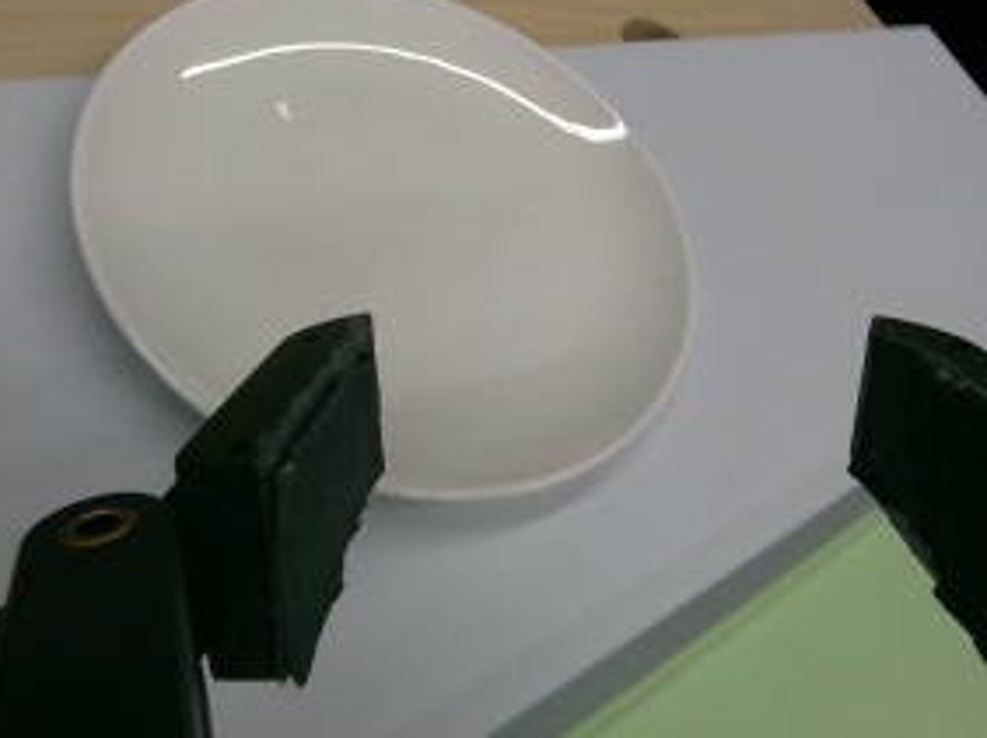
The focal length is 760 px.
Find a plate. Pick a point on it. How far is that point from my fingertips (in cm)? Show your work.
Where the fingertips would meet: pixel (617, 369), depth: about 11.4 cm
Plate: pixel (390, 232), depth: about 26.0 cm
Ahead = object depth - fingertip depth = 26.0 - 11.4 = 14.6 cm
Right of the fingertips: about -6.5 cm
Down from the fingertips: about -3.7 cm
Total distance = sqrt(ahead^2 + right^2 + down^2) = sqrt(14.6^2 + (-6.5)^2 + (-3.7)^2) = 16.4 cm
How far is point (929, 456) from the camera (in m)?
0.087
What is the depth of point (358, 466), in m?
0.091
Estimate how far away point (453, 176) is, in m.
0.284
